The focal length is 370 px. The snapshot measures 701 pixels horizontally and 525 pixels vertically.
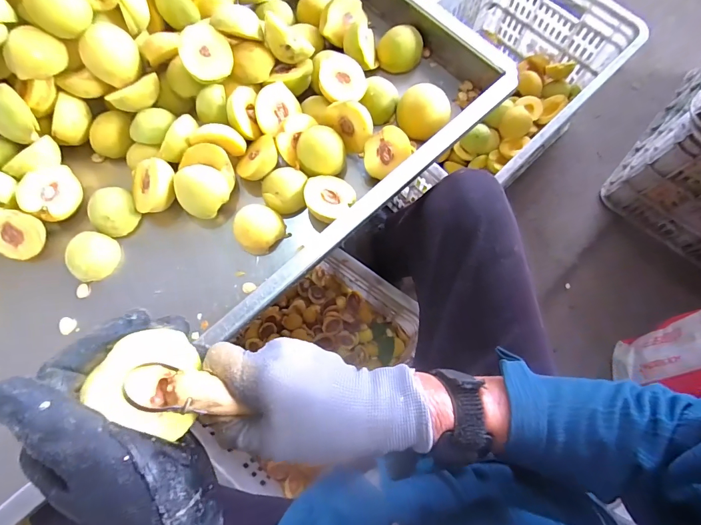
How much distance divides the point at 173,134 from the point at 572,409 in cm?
48.1

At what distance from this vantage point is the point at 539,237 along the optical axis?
890mm

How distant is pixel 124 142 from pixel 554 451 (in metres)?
0.569

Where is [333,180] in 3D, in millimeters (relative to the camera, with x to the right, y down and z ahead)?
(-21, -100, 451)

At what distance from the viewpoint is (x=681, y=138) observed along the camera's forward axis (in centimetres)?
67.3

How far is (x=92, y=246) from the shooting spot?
440mm

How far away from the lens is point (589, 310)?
816 millimetres

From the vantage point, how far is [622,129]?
957 millimetres

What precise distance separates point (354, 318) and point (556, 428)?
43.6 cm

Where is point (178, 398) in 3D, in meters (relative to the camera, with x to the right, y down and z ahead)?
(-0.096, 0.076, 0.208)

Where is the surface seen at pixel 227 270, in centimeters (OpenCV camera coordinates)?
(-15.0, 0.9, 45.1)

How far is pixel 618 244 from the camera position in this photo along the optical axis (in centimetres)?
86.8

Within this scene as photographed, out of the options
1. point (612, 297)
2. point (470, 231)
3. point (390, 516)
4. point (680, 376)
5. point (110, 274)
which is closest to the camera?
point (390, 516)

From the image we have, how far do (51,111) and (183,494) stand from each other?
1.629ft

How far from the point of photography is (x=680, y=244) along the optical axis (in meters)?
0.853

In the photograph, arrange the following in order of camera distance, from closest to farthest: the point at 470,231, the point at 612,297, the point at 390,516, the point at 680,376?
the point at 390,516 < the point at 470,231 < the point at 680,376 < the point at 612,297

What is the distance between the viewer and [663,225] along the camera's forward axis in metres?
0.859

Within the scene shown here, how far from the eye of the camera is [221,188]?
44.7cm

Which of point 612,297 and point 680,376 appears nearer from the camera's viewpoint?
point 680,376

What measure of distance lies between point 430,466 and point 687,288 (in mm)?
883

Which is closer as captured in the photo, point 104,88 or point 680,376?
point 104,88

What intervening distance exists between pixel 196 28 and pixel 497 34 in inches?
31.64

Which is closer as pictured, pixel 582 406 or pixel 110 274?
pixel 582 406
